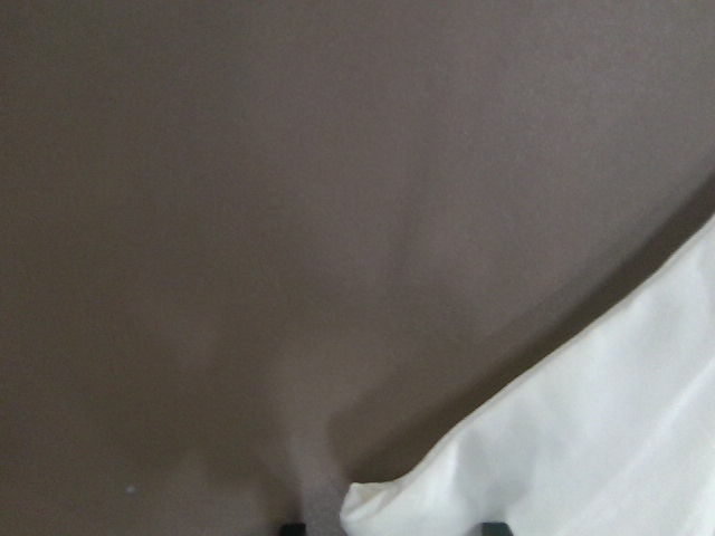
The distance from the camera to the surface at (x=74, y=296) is 14.1cm.
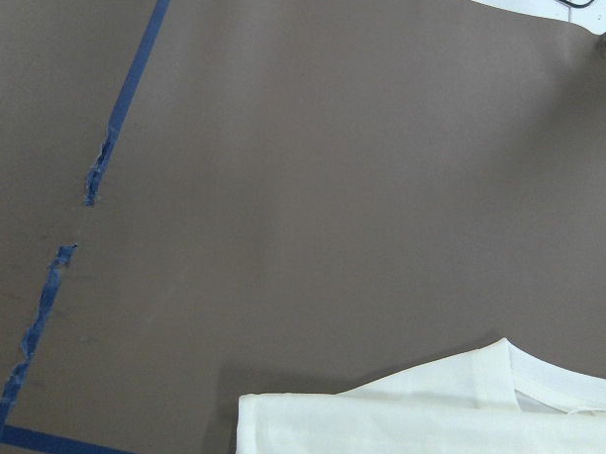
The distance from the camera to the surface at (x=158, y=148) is 32.4cm.
